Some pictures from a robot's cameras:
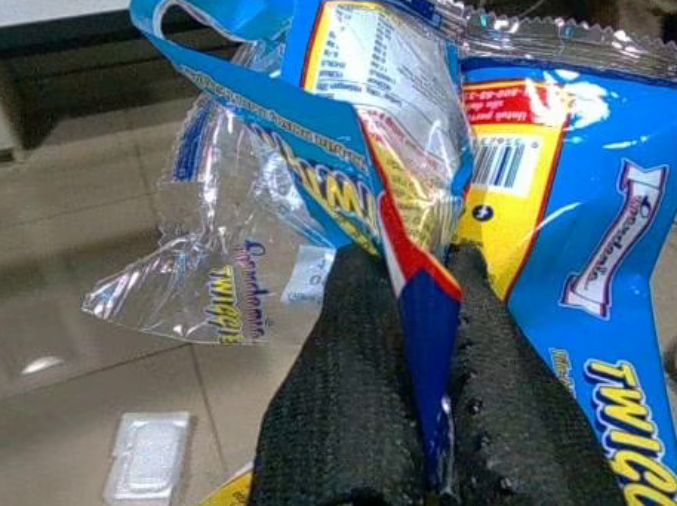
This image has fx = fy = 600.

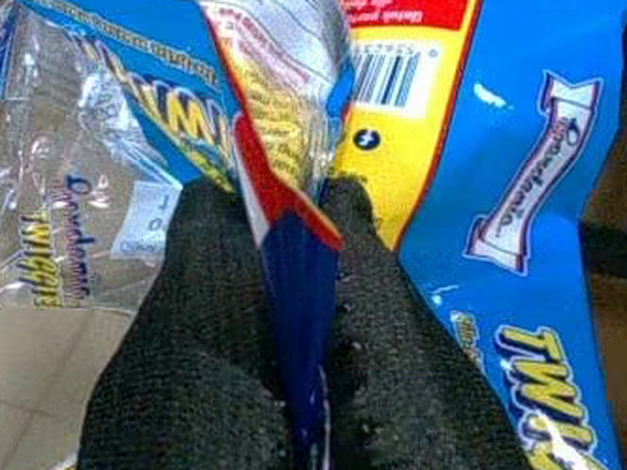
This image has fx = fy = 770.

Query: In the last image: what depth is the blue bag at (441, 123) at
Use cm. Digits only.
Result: 12.1
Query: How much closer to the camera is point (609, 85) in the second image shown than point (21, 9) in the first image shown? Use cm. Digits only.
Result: 34.3
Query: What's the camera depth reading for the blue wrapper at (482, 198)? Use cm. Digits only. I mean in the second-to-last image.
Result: 11.8
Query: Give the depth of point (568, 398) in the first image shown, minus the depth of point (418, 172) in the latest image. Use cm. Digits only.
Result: -5.6
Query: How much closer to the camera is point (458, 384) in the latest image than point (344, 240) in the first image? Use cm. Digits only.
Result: 3.7
